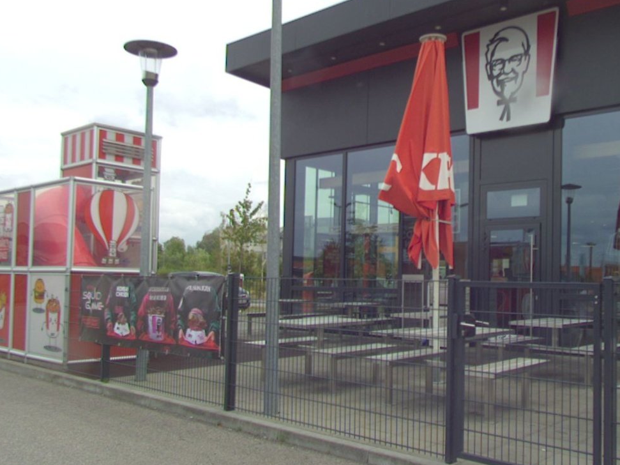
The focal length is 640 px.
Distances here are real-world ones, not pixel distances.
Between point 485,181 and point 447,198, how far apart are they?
4445 millimetres

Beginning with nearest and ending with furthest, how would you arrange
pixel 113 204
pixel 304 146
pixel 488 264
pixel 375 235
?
pixel 113 204 < pixel 488 264 < pixel 304 146 < pixel 375 235

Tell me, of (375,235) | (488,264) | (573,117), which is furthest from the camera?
(375,235)

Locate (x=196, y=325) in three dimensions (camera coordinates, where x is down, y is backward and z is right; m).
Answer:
(0.90, -6.37, -1.11)

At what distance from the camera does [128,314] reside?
744 cm

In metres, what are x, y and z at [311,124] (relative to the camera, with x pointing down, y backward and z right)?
(-2.47, -15.08, 0.06)

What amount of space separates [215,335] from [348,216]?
30.7 m

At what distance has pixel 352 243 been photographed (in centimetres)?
3662

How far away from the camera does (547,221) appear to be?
10879mm

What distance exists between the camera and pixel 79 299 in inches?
344

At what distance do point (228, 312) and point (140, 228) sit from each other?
13.4ft

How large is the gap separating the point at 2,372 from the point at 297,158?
8271 millimetres

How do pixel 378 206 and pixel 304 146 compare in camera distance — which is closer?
pixel 378 206

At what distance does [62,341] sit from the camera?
8547mm

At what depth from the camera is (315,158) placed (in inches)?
595

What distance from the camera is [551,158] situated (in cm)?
1093

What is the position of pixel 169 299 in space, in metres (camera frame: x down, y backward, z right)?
(0.68, -6.77, -1.46)

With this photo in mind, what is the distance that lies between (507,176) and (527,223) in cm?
95

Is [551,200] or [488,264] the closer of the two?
[551,200]

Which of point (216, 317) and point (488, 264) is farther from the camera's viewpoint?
point (488, 264)

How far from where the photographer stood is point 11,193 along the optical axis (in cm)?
1015

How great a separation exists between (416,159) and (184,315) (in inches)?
129

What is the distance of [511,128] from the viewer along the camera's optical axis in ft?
37.1
